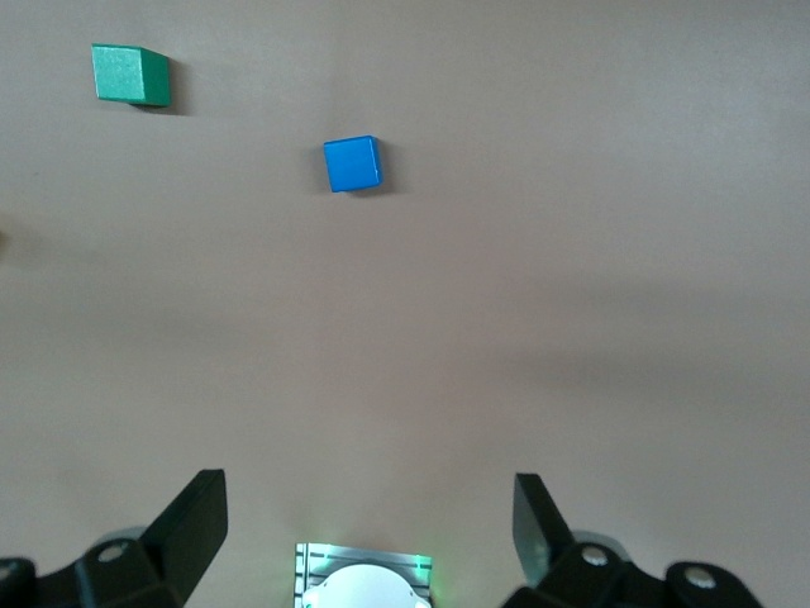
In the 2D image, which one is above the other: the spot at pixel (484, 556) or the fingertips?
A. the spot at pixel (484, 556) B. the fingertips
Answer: B
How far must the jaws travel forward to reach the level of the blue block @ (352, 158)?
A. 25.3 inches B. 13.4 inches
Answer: B
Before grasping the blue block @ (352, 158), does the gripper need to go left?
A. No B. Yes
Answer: B
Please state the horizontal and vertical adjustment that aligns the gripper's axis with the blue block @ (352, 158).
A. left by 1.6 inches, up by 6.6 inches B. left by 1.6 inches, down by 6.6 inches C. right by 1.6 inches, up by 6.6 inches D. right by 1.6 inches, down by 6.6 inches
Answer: A
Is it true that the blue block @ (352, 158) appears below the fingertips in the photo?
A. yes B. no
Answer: B
